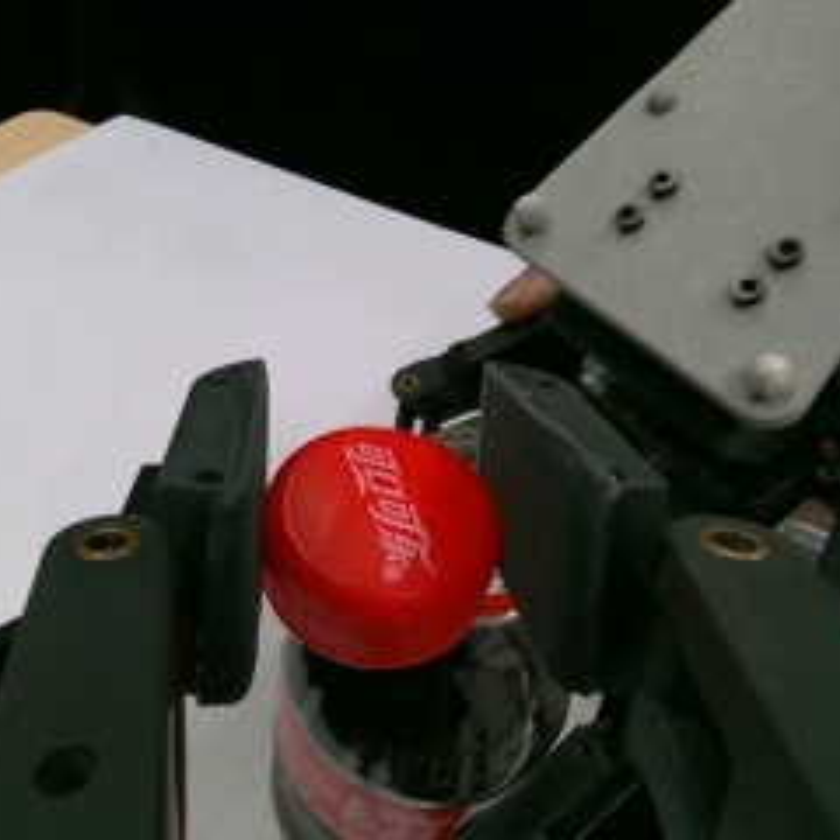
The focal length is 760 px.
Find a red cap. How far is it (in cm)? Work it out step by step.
Location: (379, 512)
Edges: (375, 667), (387, 429)
Apparent span = √((387 − 375)² + (667 − 429)²) = 238 px
Physical span ≈ 3.2 cm
Depth = focal length × physical span ÷ apparent span = 760 × 3.2 ÷ 238 = 10.2 cm
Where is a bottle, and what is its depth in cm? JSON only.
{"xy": [421, 708], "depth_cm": 15.4}
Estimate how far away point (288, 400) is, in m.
0.426
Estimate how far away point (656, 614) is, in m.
0.076
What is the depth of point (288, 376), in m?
0.438
